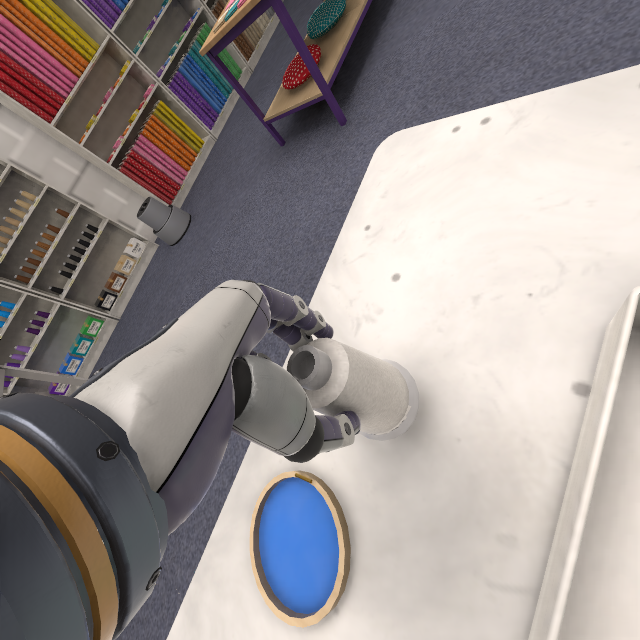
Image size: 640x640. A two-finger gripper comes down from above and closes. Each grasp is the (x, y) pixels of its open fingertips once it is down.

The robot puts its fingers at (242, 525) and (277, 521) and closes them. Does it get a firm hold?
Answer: Yes

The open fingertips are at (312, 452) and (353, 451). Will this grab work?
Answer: No

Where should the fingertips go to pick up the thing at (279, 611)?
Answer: [[309, 595], [318, 638]]

